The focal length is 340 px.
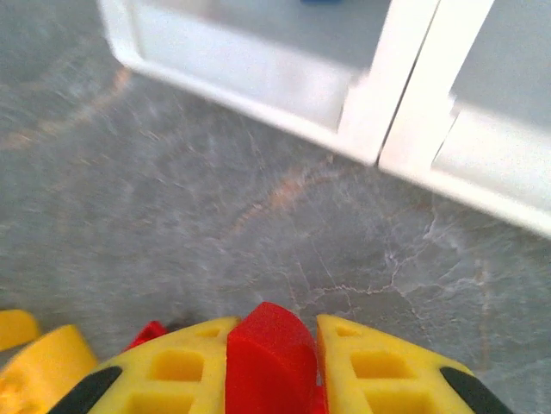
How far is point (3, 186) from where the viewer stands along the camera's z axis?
0.630 ft

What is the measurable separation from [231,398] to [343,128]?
0.084 m

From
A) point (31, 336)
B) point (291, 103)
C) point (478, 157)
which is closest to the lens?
point (478, 157)

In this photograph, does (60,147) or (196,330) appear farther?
(60,147)

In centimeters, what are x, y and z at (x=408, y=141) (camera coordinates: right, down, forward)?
(3.9, -1.9, 10.1)

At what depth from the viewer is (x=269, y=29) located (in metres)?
0.160

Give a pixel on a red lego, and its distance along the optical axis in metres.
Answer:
(270, 355), 0.077 metres

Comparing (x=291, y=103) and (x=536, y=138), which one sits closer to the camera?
(x=536, y=138)

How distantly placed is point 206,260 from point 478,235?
0.376 ft

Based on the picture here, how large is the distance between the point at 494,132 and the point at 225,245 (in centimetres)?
11.1

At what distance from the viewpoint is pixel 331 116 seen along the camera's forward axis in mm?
112

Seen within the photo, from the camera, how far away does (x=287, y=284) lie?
5.70 inches

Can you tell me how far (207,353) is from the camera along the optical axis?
0.069 meters

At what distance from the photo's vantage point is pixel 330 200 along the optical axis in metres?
0.145

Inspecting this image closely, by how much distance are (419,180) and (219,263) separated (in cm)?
9.2

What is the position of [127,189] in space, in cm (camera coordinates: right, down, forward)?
(-7.7, -0.8, 17.1)

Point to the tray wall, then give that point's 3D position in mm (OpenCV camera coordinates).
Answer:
(258, 73), at (-7, -45, 116)

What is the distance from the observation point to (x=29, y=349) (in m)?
0.153

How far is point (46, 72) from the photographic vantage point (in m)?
0.195
